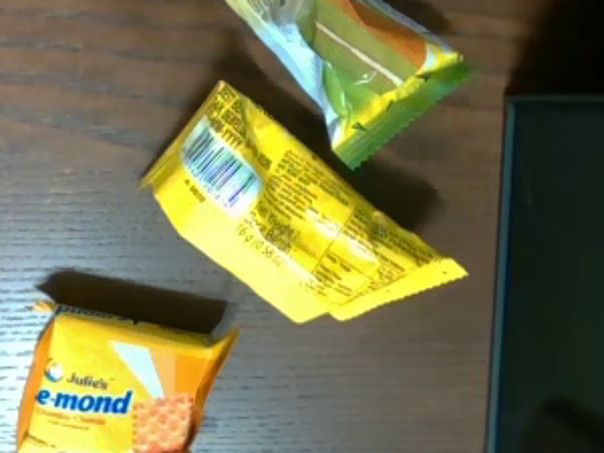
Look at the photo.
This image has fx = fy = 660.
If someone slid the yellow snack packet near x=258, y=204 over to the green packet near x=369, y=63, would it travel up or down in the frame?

up

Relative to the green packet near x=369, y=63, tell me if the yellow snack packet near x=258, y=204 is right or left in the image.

left

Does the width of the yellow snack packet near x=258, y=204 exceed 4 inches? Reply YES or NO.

NO

